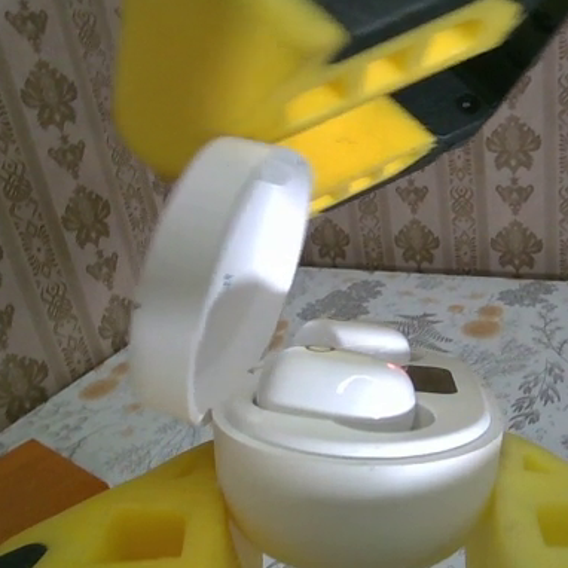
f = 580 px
- Estimate depth: the white oval charging case. In cm, please. Return JSON.
- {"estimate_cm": 6.2}
- From the image, estimate how long the earbud @ (320, 381) really is. In cm, please. Return JSON.
- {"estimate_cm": 2.0}
- The earbud @ (320, 381) is how far from the white oval charging case @ (336, 498), in cm? Return JSON.
- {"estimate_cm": 1.4}
- Give me the range from the camera to the earbud @ (320, 381). In cm, please. Return JSON.
- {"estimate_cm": 7.1}
